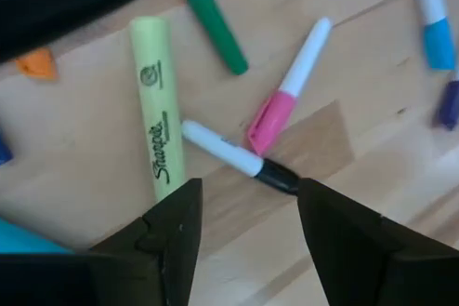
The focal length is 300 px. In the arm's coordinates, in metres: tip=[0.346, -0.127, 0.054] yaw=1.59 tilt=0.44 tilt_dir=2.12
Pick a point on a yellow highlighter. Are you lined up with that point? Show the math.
Yellow highlighter: pixel (155, 130)
Going straight down, the gripper lands at: (201, 162)
Gap right in the picture ≈ -0.028 m
Gap up in the picture ≈ 0.021 m
Picture right, in the arm's axes = (cos(yaw), sin(yaw)) = (cos(1.59), sin(1.59)) = (-0.019, 1.000)
Picture up, in the arm's axes = (-sin(yaw), cos(yaw)) = (-1.000, -0.019)
Move = gap right * picture right + gap up * picture up = -0.028 * (-0.019, 1.000) + 0.021 * (-1.000, -0.019) = (-0.020, -0.028) m
New position = tip + move = (0.346, -0.127) + (-0.020, -0.028) = (0.326, -0.155) m
Length of the move = sqrt((-0.020)^2 + (-0.028)^2) = 0.034 m
Lined up (within 0.02 m)? 0.034 >= 0.02, so no
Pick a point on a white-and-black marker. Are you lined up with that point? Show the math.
White-and-black marker: pixel (238, 157)
Going straight down, the gripper lands at: (201, 162)
Gap right in the picture ≈ 0.018 m
Gap up in the picture ≈ 0.004 m
Picture right, in the arm's axes = (cos(yaw), sin(yaw)) = (cos(1.59), sin(1.59)) = (-0.019, 1.000)
Picture up, in the arm's axes = (-sin(yaw), cos(yaw)) = (-1.000, -0.019)
Move = gap right * picture right + gap up * picture up = 0.018 * (-0.019, 1.000) + 0.004 * (-1.000, -0.019) = (-0.004, 0.018) m
New position = tip + move = (0.346, -0.127) + (-0.004, 0.018) = (0.342, -0.109) m
Length of the move = sqrt((-0.004)^2 + 0.018^2) = 0.018 m
Lined up (within 0.02 m)? 0.018 < 0.02, so yes
